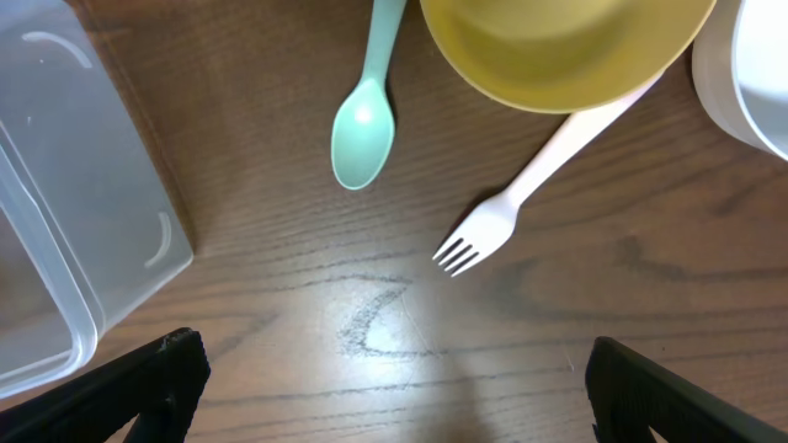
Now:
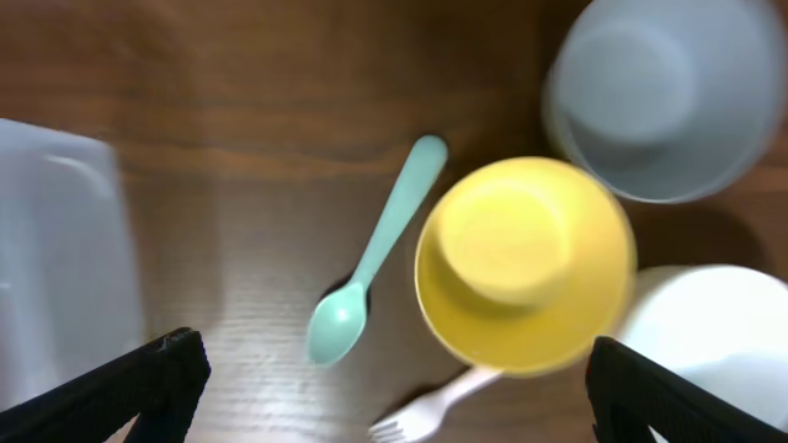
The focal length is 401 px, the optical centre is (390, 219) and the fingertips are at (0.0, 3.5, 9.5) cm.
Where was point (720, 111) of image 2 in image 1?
out of view
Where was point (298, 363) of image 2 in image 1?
[333, 201]
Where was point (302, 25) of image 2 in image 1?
out of view
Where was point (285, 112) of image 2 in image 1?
out of view
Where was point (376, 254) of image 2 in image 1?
[382, 39]
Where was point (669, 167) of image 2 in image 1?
out of view
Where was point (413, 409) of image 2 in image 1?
[477, 217]
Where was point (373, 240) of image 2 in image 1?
[374, 26]
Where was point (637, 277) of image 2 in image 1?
out of view
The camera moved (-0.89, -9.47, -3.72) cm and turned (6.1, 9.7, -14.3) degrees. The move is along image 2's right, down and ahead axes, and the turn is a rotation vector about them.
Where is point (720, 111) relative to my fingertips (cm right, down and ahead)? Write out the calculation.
In image 1: out of view, so can't triangulate
Depth by eye ≈ 22.9 cm
Right of the camera ≈ 19.1 cm
Down from the camera ≈ -6.3 cm
From the fingertips = (right, down, depth) − fingertips = (19.1, -6.3, 22.9) − (0.0, 3.5, 9.5) = (19.1, -9.8, 13.4) cm
Would the fingertips close on that exact spot? no
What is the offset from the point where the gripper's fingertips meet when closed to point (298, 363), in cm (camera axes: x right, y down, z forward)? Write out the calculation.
In image 1: (333, 201)
Lens distortion: small
Without the rotation = (333, 201) rotated by (-6.1, -9.7, 14.3) degrees = (263, 221)
Shift in y = 221 − 363 = -142 px
Pixels from centre = 221 − 219 = 2 px
Depth = (focal length × move down − pixels from centre × move ahead) / shift = (401 × (-9.47) − 2 × (-3.72)) / (-142) = (-3797.47 − (-7.44)) / (-142) = -3790.03 / (-142) = 26.7 cm
Right of the camera = (x − centre x) × depth / focal length = (298 − 390) × 26.7 / 401 = -6.1 cm
Down from the camera = (y − centre y) × depth / focal length = (363 − 219) × 26.7 / 401 = 9.6 cm
From the fingertips = (right, down, depth) − fingertips = (-6.1, 9.6, 26.7) − (0.0, 3.5, 9.5) = (-6.1, 6.1, 17.2) cm
Would the fingertips close on that exact spot? no
